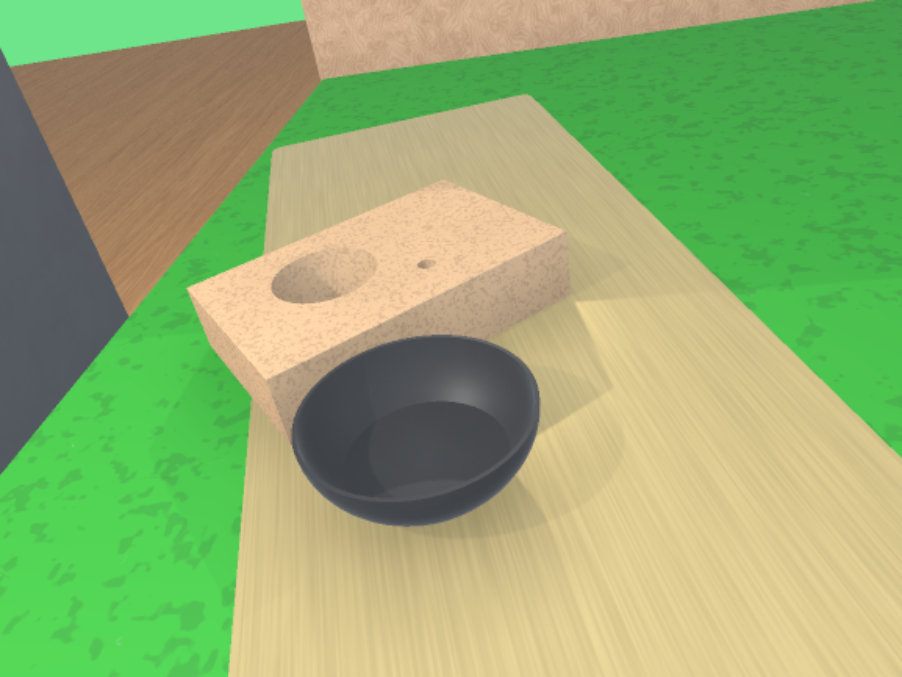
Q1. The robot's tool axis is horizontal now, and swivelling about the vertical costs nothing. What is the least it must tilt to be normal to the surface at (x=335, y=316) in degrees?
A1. 90

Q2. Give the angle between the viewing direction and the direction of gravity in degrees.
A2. 56

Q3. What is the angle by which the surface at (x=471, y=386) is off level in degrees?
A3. 53

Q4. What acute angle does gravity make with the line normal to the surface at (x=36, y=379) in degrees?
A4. 90

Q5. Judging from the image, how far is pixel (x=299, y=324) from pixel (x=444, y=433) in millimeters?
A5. 79

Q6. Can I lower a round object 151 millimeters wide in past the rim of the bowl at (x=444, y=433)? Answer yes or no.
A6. no

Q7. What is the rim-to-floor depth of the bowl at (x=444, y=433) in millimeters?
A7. 23

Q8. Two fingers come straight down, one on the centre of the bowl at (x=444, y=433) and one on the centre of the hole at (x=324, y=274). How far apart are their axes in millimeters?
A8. 109

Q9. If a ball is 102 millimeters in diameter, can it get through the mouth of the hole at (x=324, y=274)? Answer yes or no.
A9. no

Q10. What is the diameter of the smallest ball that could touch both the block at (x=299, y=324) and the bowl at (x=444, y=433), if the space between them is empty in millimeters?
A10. 8

